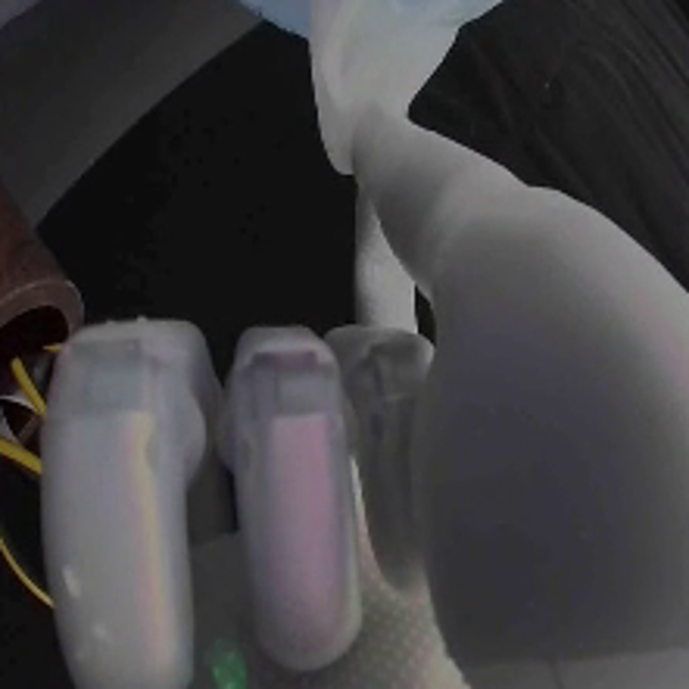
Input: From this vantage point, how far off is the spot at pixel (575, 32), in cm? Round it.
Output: 107 centimetres
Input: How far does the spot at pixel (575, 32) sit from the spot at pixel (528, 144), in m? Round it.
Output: 0.56 metres
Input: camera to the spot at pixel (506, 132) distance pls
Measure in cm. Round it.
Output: 87 centimetres
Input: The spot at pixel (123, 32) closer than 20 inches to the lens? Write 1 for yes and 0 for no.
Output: 1
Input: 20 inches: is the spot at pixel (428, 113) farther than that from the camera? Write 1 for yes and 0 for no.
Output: 1
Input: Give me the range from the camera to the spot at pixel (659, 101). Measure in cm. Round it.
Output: 118 centimetres
